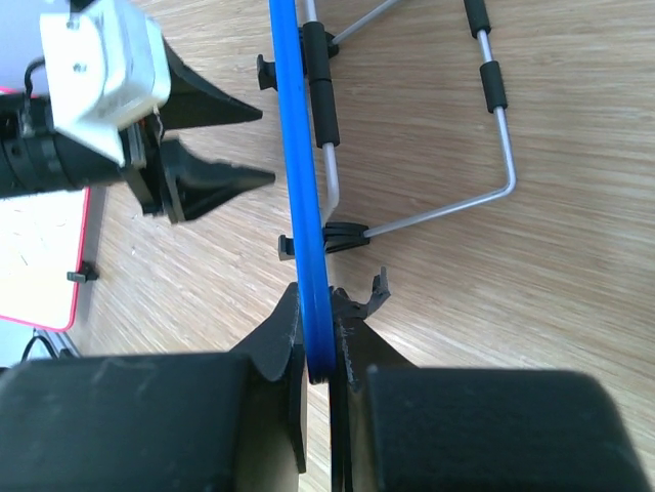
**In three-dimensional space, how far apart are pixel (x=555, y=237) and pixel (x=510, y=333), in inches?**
About 2 inches apart.

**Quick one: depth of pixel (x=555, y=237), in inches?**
Pixel (x=555, y=237) sits about 8 inches away.

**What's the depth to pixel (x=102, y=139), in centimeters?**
Approximately 19 centimeters.

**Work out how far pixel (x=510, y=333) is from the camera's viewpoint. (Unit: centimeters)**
About 21 centimeters from the camera.

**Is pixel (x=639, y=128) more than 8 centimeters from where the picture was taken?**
yes

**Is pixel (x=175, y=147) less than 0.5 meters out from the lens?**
yes

